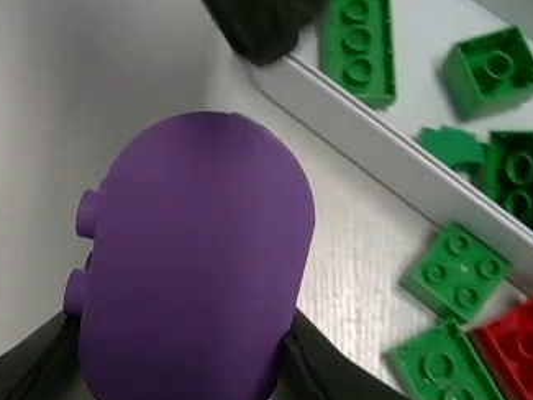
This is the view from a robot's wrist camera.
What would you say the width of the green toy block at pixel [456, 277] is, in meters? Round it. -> 0.03
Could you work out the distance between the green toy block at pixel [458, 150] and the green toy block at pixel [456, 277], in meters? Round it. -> 0.06
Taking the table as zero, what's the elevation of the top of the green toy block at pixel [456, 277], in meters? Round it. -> 0.02
